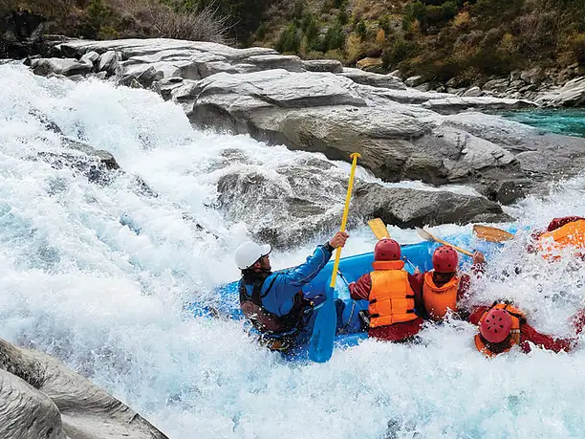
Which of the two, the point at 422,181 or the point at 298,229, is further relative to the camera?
the point at 422,181

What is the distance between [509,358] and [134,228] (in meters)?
4.33

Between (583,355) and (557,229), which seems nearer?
(583,355)

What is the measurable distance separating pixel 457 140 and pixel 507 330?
5.16m

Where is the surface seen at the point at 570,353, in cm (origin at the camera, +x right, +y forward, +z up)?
(223, 417, -108)

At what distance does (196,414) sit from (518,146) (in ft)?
29.1

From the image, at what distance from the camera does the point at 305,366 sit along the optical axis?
4.27m

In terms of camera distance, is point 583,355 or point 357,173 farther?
point 357,173

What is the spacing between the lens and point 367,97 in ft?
36.3

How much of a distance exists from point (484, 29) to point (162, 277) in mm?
24020

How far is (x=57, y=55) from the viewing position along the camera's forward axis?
13784mm

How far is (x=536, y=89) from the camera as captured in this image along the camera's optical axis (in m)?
20.4

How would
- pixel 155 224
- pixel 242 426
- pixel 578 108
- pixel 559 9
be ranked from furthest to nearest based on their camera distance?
1. pixel 559 9
2. pixel 578 108
3. pixel 155 224
4. pixel 242 426

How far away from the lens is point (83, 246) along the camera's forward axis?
5341mm

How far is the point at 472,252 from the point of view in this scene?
17.7 feet

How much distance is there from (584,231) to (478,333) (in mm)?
1701

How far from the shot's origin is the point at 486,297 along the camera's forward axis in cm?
484

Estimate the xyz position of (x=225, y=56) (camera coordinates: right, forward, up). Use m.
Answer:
(-1.58, 12.61, 3.80)

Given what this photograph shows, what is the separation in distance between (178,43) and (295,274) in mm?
11585

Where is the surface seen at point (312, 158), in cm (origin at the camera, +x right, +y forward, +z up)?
(31, 825, 94)

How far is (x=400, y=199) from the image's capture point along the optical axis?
7.26m

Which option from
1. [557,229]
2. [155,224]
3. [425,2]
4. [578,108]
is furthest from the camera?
[425,2]

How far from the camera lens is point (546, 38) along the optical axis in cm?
2276
